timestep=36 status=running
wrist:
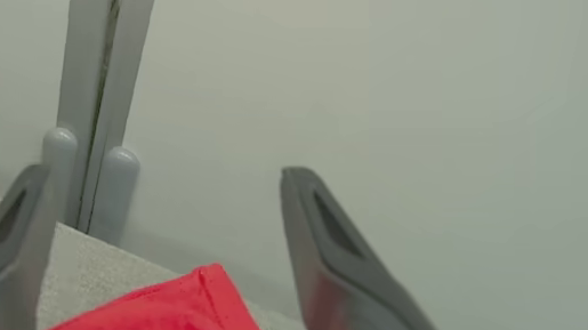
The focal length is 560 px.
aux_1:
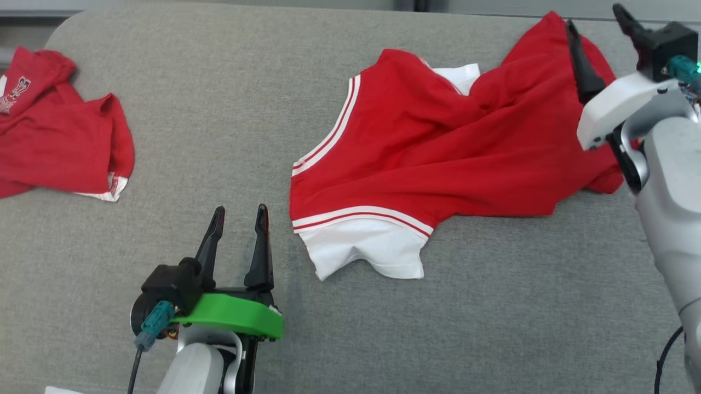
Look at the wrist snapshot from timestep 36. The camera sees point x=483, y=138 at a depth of 524 mm.
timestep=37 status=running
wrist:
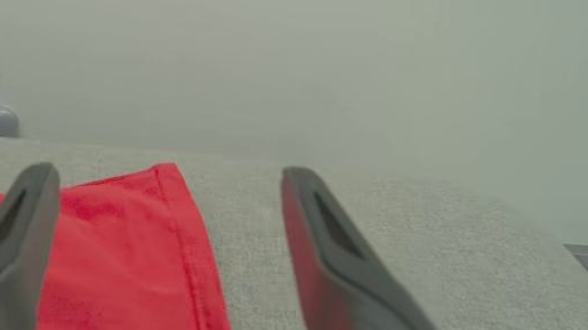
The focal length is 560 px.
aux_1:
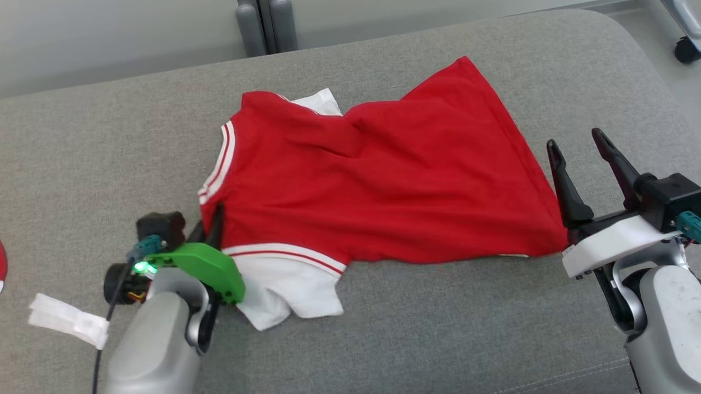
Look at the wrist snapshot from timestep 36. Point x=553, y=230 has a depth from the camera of 565 mm.
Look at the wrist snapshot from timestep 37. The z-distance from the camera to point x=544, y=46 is 757 mm.
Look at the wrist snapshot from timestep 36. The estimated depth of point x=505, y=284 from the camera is 601 mm.
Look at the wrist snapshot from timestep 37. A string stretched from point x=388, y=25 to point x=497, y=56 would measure 142 mm.
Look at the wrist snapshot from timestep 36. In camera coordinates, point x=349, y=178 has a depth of 557 mm.
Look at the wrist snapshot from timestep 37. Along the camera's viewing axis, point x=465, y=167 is 839 mm out.
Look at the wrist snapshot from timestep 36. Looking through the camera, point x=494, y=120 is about 515 mm away.
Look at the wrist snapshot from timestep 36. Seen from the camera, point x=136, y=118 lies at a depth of 546 mm.
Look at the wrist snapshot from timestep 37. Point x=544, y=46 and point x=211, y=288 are 600 mm apart.
